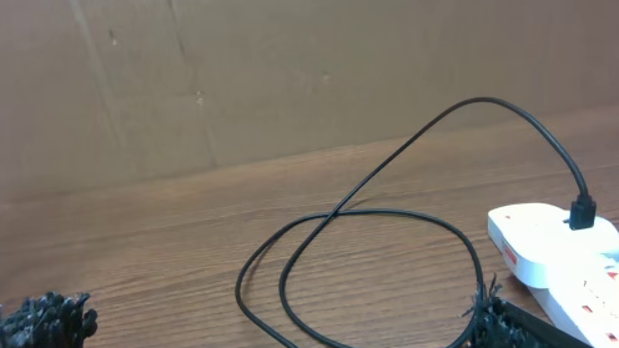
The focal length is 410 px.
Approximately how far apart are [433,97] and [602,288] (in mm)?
375

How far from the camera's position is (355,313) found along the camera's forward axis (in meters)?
0.339

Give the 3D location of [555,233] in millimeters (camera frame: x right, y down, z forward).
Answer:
(175, 43, 301)

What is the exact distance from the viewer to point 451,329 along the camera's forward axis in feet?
1.016

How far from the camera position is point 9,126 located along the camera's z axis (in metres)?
0.626

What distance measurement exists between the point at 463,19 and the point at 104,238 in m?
0.567

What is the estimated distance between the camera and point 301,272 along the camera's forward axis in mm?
394

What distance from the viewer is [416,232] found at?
0.421m

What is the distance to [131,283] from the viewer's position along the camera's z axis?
42.2 cm

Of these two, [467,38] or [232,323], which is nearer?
[232,323]

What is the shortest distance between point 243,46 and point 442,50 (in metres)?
0.282

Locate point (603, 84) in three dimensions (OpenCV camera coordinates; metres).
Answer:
(0.419, -0.129, 0.604)

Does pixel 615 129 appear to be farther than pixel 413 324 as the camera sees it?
Yes

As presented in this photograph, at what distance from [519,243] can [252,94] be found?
421mm

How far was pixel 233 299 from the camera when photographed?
0.376 metres

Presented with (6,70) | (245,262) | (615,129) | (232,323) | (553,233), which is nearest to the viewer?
(553,233)

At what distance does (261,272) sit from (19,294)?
0.287 metres

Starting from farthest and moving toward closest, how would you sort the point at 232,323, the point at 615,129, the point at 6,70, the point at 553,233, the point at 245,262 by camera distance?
the point at 6,70 > the point at 615,129 > the point at 245,262 > the point at 232,323 > the point at 553,233

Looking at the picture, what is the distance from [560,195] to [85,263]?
21.20 inches

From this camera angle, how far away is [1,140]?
63.6 cm

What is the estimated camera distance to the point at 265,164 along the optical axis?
24.96 inches

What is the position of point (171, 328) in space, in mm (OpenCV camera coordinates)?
(-124, 139, 356)
